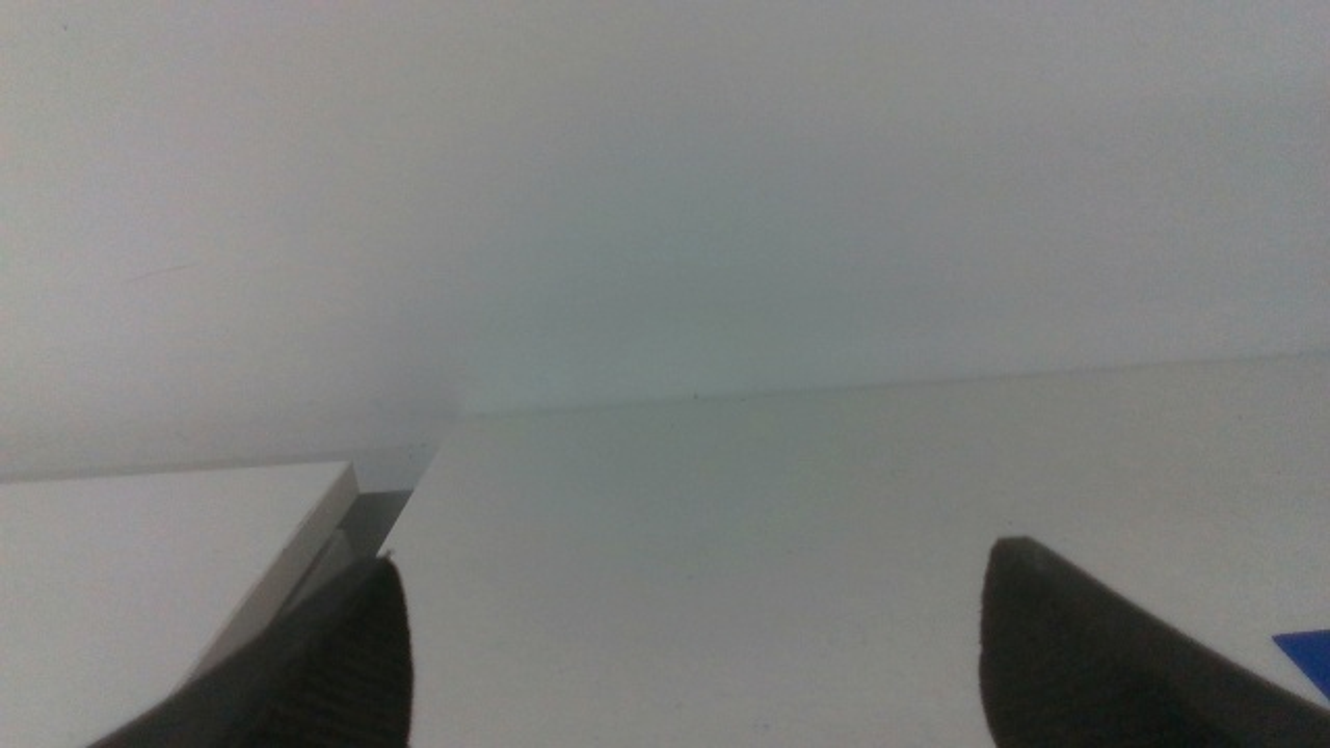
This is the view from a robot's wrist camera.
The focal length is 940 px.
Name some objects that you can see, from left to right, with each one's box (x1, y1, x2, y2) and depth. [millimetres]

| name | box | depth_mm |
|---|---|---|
| white table | [0, 463, 357, 748] | 502 |
| white table | [387, 362, 1330, 748] | 462 |

